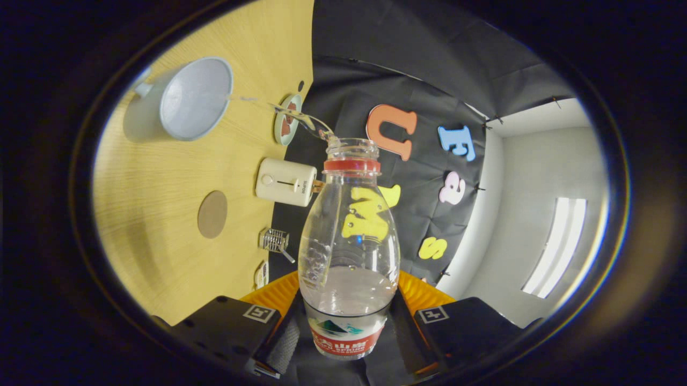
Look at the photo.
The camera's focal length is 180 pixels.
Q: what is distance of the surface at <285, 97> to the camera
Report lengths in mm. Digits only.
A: 446
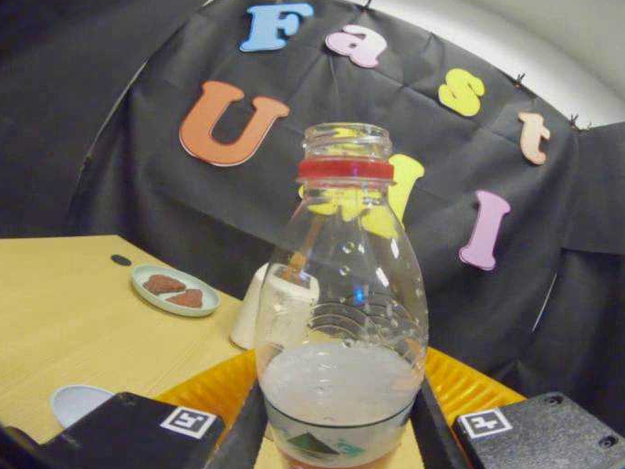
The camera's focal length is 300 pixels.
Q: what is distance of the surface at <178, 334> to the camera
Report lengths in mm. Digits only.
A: 482
